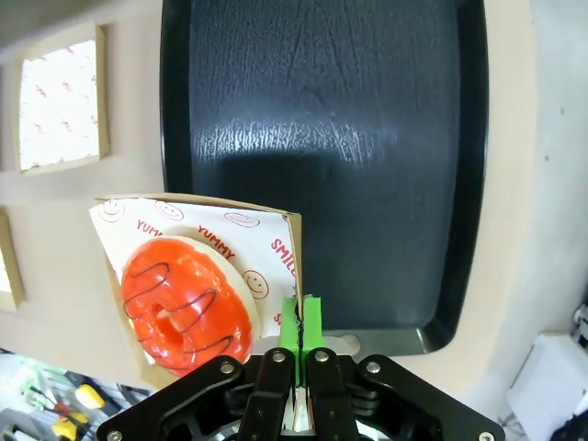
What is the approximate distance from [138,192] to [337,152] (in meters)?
0.201

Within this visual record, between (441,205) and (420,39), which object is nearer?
(420,39)

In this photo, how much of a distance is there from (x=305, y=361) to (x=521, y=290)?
5.179 feet

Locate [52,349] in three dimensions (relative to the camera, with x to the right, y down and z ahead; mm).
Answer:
(-373, 187, 394)

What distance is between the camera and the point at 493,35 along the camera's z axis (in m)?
0.250

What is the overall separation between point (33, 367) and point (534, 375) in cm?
207.6

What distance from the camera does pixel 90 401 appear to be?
57.4 cm

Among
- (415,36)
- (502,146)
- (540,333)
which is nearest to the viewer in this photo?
(415,36)

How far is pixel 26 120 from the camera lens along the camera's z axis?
11.29 inches

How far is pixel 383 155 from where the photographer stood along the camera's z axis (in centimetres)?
29.0

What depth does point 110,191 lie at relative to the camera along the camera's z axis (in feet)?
1.032

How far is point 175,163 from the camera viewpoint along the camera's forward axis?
28.3 centimetres

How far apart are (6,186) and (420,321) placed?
0.539m

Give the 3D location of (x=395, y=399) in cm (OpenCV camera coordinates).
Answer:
(2.9, 4.9, 8.4)

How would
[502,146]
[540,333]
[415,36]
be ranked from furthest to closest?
[540,333] > [502,146] > [415,36]

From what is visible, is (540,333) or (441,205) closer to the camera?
(441,205)

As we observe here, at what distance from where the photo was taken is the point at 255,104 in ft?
0.918

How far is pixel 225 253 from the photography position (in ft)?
0.495

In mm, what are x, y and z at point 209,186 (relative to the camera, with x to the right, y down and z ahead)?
(-80, -38, 304)

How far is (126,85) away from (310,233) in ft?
0.771

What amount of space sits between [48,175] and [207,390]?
35.8 centimetres

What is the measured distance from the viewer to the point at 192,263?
0.143 m

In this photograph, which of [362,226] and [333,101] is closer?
[333,101]
